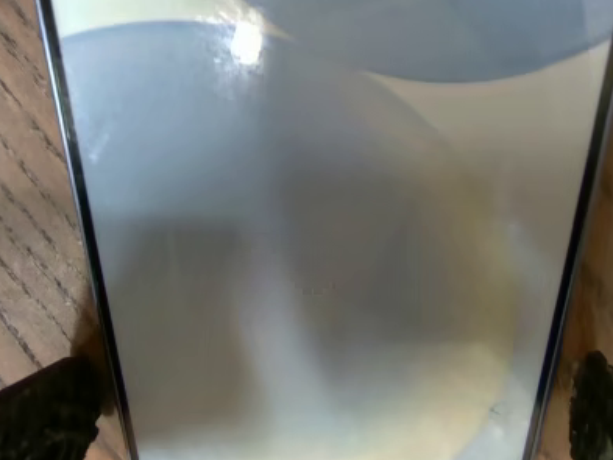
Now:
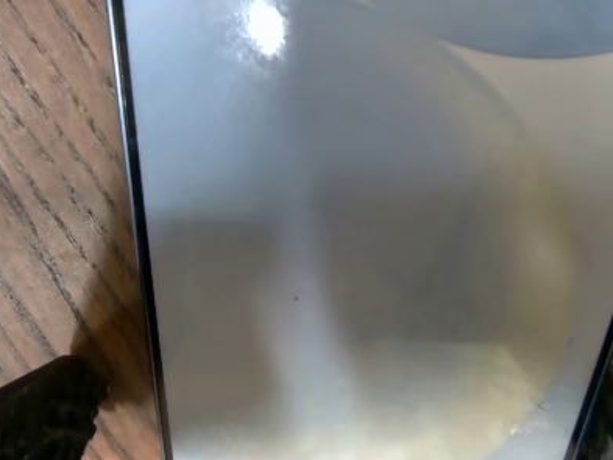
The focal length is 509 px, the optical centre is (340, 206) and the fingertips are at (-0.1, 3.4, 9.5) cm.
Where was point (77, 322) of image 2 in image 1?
[26, 356]
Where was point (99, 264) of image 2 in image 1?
[42, 299]
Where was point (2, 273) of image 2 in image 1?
out of view
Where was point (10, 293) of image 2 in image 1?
out of view
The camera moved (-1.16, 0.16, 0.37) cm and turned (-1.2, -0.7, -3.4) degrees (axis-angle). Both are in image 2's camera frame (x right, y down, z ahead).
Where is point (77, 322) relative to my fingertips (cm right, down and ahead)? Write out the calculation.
Same point in image 1: (26, 356)
Lens distortion: small
Without the rotation = (26, 356) rotated by (1.2, 0.7, 3.4) degrees = (28, 325)
Parallax in x = 28 - 77 = -49 px
Pixels from centre = 28 - 340 = -312 px
Depth = (focal length * move right - pixels from centre * move ahead) / parallax = (509 * (-1.16) - (-312) * 0.37) / (-49) = (-590.44 - (-115.44)) / (-49) = -475 / (-49) = 9.7 cm
Right of the camera = (x - centre x) * depth / focal length = (77 - 340) * 9.7 / 509 = -5.0 cm
Down from the camera = (y - centre y) * depth / focal length = (322 - 206) * 9.7 / 509 = 2.2 cm
Offset = (right, down, depth) - fingertips = (-5.0, 2.2, 9.7) - (-0.1, 3.4, 9.5) = (-4.9, -1.2, 0.2) cm
Would the fingertips close on that exact spot? maybe
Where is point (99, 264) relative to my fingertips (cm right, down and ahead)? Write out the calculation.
Same point in image 1: (42, 299)
Lens distortion: small
Without the rotation = (42, 299) rotated by (1.2, 0.7, 3.4) degrees = (47, 270)
Parallax in x = 47 - 99 = -52 px
Pixels from centre = 47 - 340 = -293 px
Depth = (focal length * move right - pixels from centre * move ahead) / parallax = (509 * (-1.16) - (-293) * 0.37) / (-52) = (-590.44 - (-108.41)) / (-52) = -482.03 / (-52) = 9.3 cm
Right of the camera = (x - centre x) * depth / focal length = (99 - 340) * 9.3 / 509 = -4.4 cm
Down from the camera = (y - centre y) * depth / focal length = (264 - 206) * 9.3 / 509 = 1.1 cm
Offset = (right, down, depth) - fingertips = (-4.4, 1.1, 9.3) - (-0.1, 3.4, 9.5) = (-4.3, -2.3, -0.2) cm
Would the fingertips close on that exact spot? no
